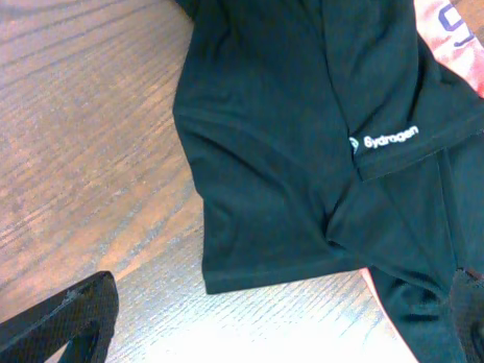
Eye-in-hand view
the small white logo seen at (386, 139) less than 500 mm from the end effector fingertips
A) No B) Yes
B
